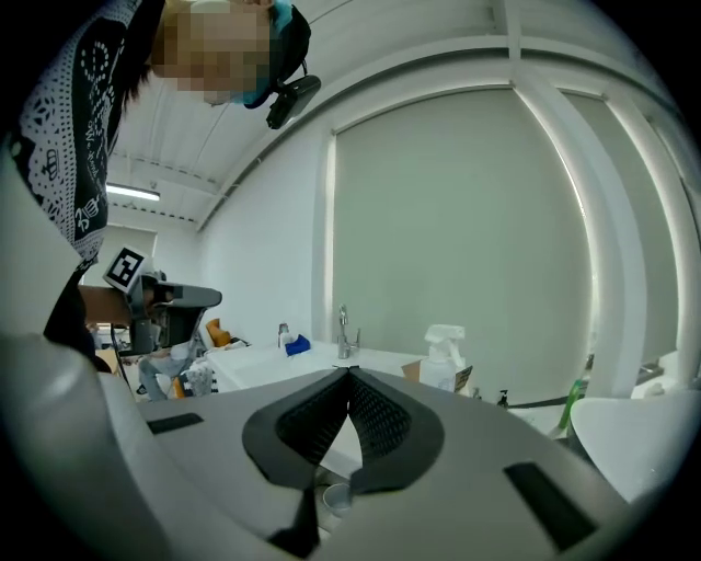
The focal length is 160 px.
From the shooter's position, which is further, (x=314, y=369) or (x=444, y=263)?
(x=444, y=263)

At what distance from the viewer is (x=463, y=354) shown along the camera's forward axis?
682 millimetres

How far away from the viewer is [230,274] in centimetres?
170.8

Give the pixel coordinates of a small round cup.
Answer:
[335, 499]

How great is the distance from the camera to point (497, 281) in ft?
2.050

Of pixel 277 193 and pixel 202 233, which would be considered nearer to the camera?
pixel 277 193

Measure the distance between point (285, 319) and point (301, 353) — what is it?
0.331 meters

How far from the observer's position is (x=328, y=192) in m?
1.137

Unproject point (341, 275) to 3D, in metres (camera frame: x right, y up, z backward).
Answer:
(-0.061, 0.071, -1.073)

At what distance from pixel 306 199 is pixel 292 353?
1001 mm

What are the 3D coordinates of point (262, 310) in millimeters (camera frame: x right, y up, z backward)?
(-727, -200, -1255)

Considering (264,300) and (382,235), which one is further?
(264,300)

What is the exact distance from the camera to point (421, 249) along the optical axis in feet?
2.695

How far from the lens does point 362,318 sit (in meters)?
0.975

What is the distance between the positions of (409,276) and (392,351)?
42.0cm

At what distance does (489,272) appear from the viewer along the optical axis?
2.125 feet

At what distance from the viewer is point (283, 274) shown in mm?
1121

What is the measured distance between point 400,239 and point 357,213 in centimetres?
35.8
